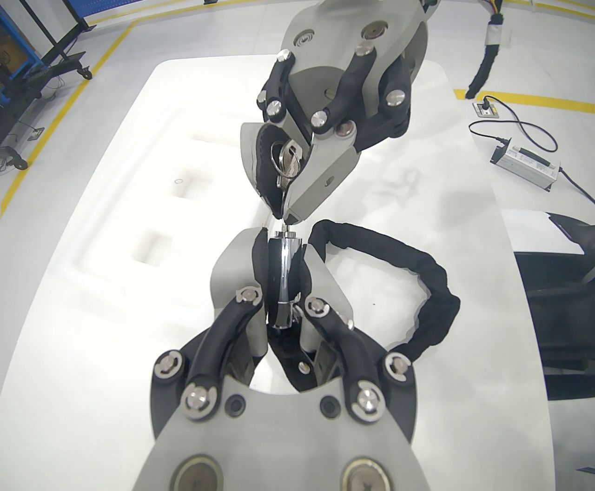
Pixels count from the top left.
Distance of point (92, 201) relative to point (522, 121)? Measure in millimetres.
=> approx 1849 millimetres
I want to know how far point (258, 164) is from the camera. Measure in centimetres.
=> Roughly 11.3 centimetres.
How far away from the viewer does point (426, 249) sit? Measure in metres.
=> Close to 0.260 metres.
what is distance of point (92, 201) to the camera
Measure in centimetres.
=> Point (92, 201) sits about 31.4 centimetres away.
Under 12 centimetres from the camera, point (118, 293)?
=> no
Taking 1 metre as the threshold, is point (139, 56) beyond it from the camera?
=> yes
